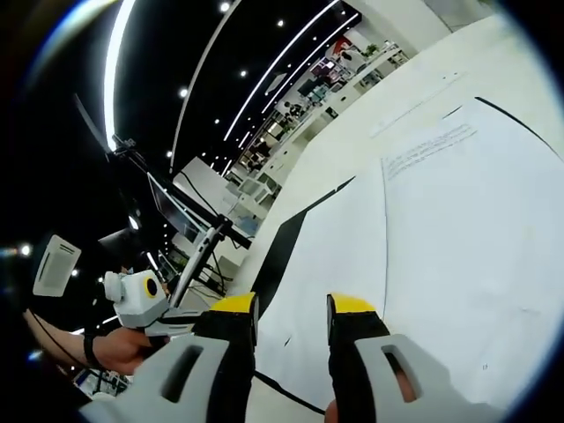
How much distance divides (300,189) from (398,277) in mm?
423

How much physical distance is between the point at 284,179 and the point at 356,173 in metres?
2.58

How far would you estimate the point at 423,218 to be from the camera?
0.418 ft

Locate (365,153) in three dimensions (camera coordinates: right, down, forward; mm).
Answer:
(146, -118, 322)

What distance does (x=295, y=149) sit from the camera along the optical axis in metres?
2.47

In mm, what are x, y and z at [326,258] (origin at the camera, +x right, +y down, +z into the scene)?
(45, 52, 217)

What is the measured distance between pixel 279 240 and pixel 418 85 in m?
0.51

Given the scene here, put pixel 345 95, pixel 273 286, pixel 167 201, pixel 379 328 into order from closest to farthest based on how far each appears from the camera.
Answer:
pixel 379 328, pixel 273 286, pixel 167 201, pixel 345 95

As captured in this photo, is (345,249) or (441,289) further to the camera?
(345,249)

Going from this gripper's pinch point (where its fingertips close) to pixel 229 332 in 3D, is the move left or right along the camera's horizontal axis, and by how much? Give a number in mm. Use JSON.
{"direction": "left", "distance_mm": 29}

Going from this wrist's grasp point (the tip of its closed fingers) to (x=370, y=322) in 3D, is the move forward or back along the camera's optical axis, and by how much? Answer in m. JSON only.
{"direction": "back", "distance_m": 0.049}

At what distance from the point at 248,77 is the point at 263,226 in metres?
4.75

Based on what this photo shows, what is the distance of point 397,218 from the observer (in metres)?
0.16

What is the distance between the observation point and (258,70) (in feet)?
12.03

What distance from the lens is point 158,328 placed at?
15.0 centimetres

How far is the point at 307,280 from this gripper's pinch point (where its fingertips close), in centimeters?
9.7

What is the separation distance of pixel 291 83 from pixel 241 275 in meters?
6.35

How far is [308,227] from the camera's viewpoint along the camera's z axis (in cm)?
31.9

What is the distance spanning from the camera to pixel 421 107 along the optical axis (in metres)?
0.23

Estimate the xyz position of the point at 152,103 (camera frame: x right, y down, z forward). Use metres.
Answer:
(-2.228, -1.839, 2.019)

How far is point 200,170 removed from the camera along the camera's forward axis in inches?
175.73

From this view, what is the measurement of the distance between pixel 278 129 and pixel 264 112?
80.0 centimetres

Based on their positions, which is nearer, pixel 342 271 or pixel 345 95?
pixel 342 271

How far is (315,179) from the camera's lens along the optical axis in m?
0.47

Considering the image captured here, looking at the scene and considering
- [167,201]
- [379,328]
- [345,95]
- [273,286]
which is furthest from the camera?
[345,95]

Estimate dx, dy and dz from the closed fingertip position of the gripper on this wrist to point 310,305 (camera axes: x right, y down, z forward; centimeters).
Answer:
(1.9, 3.4, 5.7)

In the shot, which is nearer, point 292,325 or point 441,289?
point 441,289
